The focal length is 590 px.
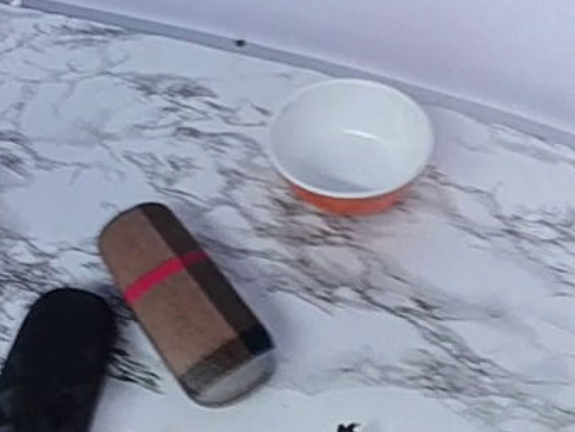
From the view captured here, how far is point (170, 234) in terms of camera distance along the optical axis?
37.9 cm

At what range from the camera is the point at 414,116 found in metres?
0.41

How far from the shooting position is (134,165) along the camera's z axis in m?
0.47

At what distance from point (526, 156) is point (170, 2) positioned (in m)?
0.41

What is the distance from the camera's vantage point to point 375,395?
0.34m

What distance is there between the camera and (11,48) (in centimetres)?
60.7

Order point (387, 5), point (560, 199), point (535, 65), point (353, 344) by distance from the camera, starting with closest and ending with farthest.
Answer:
point (353, 344) < point (560, 199) < point (535, 65) < point (387, 5)

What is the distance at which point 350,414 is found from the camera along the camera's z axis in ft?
1.11

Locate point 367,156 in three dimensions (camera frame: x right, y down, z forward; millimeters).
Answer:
(60, -44, 439)

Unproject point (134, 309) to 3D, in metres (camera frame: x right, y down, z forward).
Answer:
(-0.094, 0.059, 0.351)

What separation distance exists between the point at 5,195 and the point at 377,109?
0.32 meters

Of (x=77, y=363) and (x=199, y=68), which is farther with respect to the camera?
(x=199, y=68)

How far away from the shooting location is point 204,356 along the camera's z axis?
1.072 feet

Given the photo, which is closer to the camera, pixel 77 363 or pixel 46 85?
pixel 77 363

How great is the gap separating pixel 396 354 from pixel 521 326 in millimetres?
88

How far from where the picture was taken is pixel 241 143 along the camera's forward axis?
484 millimetres

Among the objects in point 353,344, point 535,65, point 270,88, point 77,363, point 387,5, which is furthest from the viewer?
point 270,88

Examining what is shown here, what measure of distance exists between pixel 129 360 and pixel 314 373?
0.393ft

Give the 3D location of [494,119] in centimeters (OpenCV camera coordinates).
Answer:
(18.2, -8.1, 48.5)

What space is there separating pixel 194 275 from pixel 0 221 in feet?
0.67

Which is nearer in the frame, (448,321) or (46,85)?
(448,321)

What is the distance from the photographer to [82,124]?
513 millimetres

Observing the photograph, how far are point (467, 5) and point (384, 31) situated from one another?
0.286 feet
